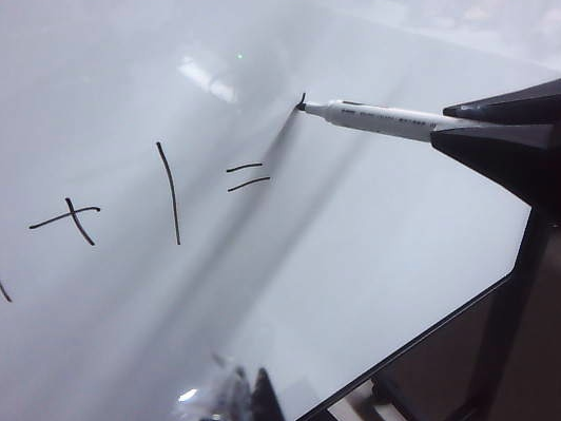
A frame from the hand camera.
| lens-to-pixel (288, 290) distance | 15.1 inches |
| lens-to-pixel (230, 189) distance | 11.9 inches |
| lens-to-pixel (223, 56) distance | 10.0 inches |
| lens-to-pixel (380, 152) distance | 14.4 inches |
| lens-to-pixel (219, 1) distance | 9.4 inches |
